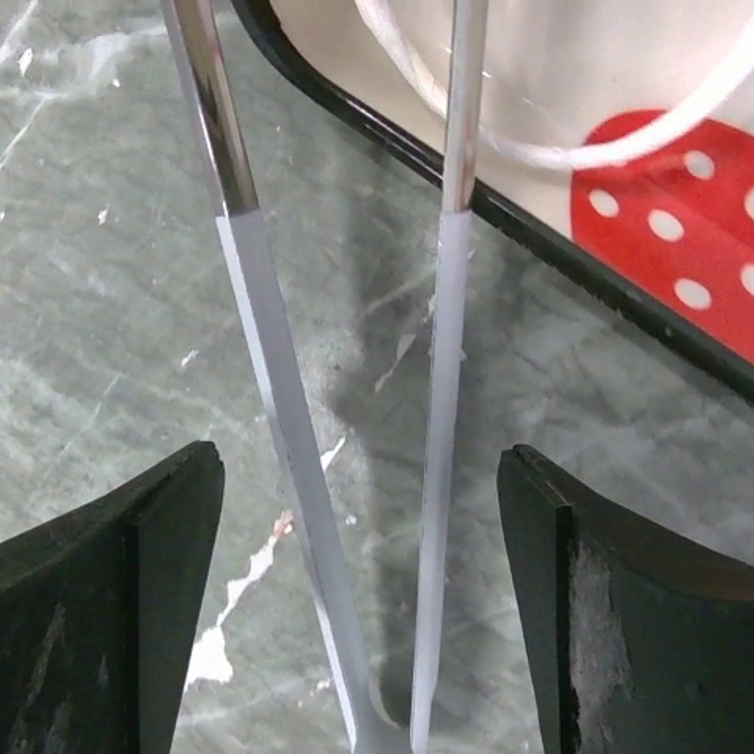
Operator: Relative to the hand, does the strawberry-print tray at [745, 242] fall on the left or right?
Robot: Pretty sure it's right.
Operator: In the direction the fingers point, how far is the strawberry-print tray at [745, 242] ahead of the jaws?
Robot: Something like 2.5cm.
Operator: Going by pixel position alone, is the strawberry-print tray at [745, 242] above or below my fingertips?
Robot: In the image, the strawberry-print tray at [745, 242] is above the fingertips.
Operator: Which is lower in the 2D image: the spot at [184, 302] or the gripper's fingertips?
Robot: In the 2D image, the gripper's fingertips appear lower than the spot at [184, 302].
